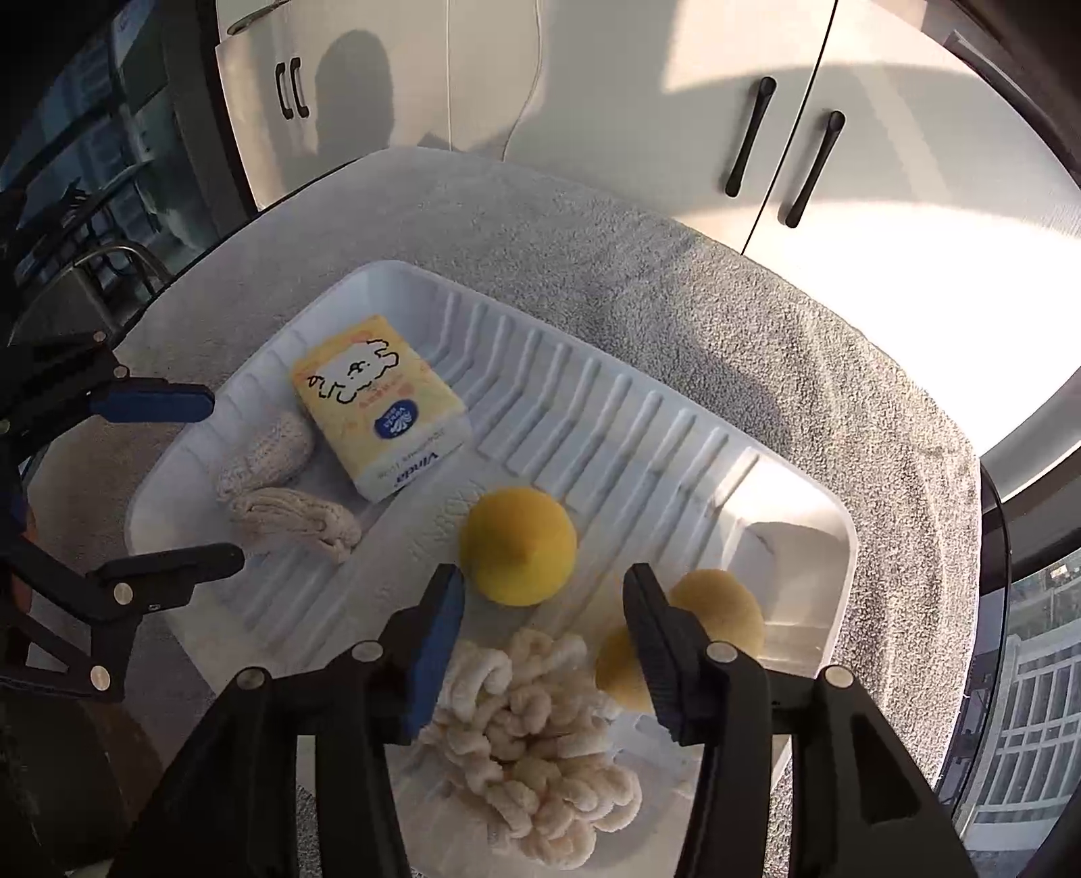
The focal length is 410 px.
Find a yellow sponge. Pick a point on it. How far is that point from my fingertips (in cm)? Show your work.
Where the fingertips would meet: pixel (545, 582), depth ≈ 12.9 cm
Yellow sponge: pixel (521, 554), depth ≈ 11.8 cm
Forward = object depth − fingertip depth = 11.8 − 12.9 = -1.1 cm
Right of the fingertips ≈ -0.7 cm
Down from the fingertips ≈ -1.2 cm
Total distance = √(forward² + right² + down²) = √((-1.1)² + (-0.7)² + (-1.2)²) = 1.8 cm
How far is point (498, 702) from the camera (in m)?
0.103
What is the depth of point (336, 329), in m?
0.185
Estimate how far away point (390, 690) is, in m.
0.071
